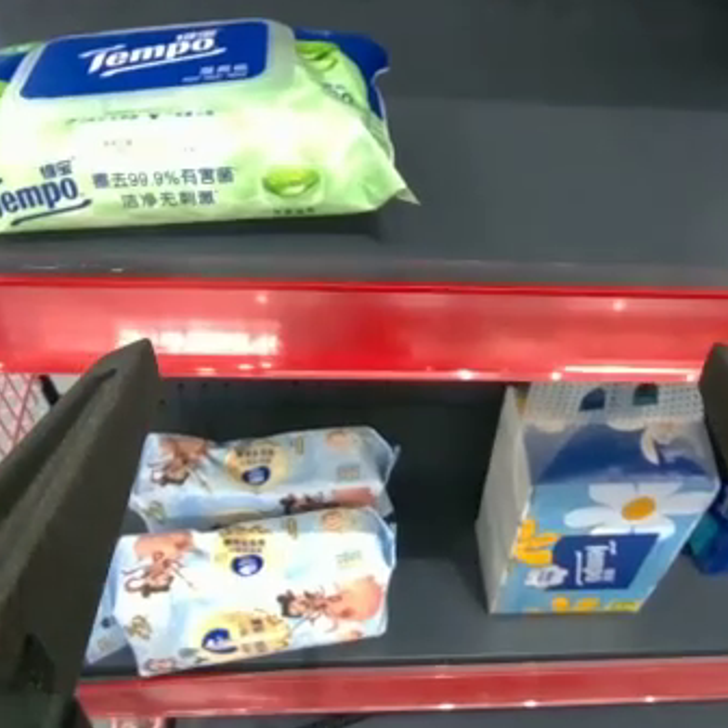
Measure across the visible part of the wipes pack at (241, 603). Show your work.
Actual size: about 10.6 cm
Opposite edges: (231, 526), (248, 657)
Size in the image = sqrt((248 - 231)^2 + (657 - 526)^2) = 132 px
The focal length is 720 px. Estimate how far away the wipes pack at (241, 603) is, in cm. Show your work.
Distance from the camera = focal length * actual size / size in the image = 720 * 10.6 / 132 = 57.8 cm
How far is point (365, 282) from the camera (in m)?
0.282
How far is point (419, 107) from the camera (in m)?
0.376
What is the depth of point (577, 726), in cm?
91.6
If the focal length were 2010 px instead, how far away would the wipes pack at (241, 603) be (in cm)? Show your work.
Distance from the camera = focal length * actual size / size in the image = 2010 * 10.6 / 132 = 161.4 cm
